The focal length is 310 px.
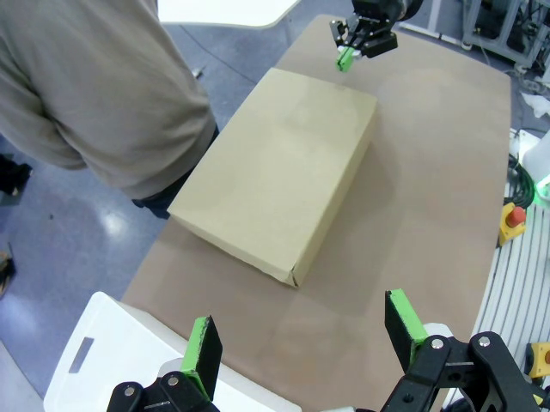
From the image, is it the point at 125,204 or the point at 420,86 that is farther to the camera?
the point at 125,204

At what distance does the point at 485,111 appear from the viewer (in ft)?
1.931

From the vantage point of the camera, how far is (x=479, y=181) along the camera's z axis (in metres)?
0.530

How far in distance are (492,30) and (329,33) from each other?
2.099m

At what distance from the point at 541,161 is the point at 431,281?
0.464 metres

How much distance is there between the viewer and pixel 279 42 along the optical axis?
1.923m

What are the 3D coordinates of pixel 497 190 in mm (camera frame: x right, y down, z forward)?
(433, -62, 518)

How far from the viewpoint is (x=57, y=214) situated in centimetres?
171.4

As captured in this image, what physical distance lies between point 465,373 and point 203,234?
1.385 ft

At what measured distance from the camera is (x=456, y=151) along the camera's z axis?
0.560 metres

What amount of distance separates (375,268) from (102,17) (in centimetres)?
61.3

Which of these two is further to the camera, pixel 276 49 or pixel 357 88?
pixel 276 49

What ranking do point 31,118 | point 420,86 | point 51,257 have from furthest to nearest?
point 51,257 → point 420,86 → point 31,118

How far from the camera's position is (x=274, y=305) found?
50.0cm

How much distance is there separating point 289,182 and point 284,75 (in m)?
0.233

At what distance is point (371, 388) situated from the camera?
430mm

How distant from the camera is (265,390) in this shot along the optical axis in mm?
424

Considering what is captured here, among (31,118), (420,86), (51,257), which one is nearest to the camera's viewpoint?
(31,118)

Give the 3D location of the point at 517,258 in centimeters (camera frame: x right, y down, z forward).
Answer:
(54.4, 8.5, 56.8)

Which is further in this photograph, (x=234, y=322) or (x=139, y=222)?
(x=139, y=222)

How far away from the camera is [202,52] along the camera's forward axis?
6.490ft

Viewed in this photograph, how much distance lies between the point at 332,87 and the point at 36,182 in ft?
7.801

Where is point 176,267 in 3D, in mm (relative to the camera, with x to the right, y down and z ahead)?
(-191, 83, 541)
